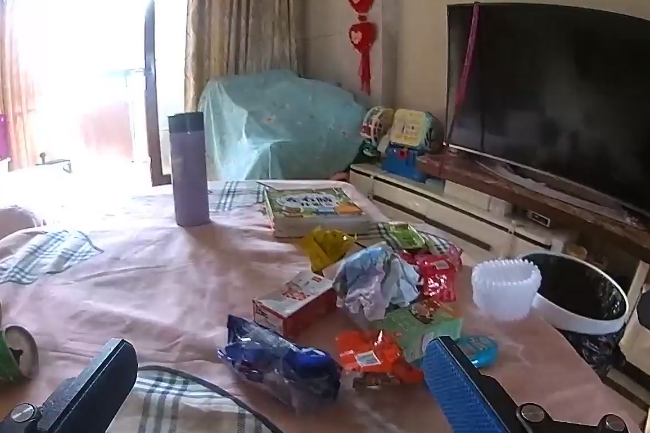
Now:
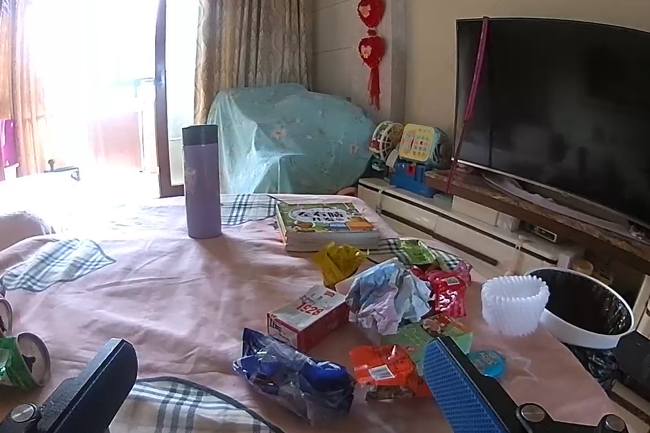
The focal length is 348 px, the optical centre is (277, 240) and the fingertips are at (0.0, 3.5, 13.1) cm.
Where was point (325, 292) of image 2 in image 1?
[312, 278]
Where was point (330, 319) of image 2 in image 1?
[317, 305]
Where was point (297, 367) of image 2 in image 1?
[281, 354]
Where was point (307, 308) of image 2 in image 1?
[294, 294]
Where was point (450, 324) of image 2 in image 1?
[440, 308]
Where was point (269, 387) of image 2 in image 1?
[253, 375]
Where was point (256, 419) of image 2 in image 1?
[241, 407]
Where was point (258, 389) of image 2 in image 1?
[243, 377]
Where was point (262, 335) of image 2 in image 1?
[246, 322]
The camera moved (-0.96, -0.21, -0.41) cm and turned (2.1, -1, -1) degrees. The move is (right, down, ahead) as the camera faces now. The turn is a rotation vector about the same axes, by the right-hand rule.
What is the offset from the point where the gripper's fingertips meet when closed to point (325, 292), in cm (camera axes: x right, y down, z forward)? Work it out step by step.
In image 1: (312, 278)
Lens distortion: small
Corrected for the turn = (312, 278) rotated by (-2.1, 1, 1) degrees = (318, 292)
Shift in x = 318 - 325 = -7 px, too small to triangulate
Estimated depth ≈ 38.5 cm
Right of the camera = (x - centre x) × depth / focal length = (325 - 277) × 38.5 / 348 = 5.3 cm
Down from the camera = (y - centre y) × depth / focal length = (292 - 240) × 38.5 / 348 = 5.8 cm
Offset = (right, down, depth) - fingertips = (5.3, 5.8, 38.5) - (0.0, 3.5, 13.1) = (5.3, 2.3, 25.4) cm
If I closed now, would that point be between the fingertips? no
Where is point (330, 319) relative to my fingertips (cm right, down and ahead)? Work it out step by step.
In image 1: (317, 305)
Lens distortion: small
Corrected for the turn = (317, 305) rotated by (-2.1, 1, 1) degrees = (322, 319)
Shift in x = 322 - 330 = -8 px, too small to triangulate
Estimated depth ≈ 35.1 cm
Right of the camera ≈ 5.5 cm
Down from the camera ≈ 8.2 cm
Offset = (right, down, depth) - fingertips = (5.5, 8.2, 35.1) - (0.0, 3.5, 13.1) = (5.5, 4.7, 22.0) cm
If I closed now, would that point be between the fingertips? no
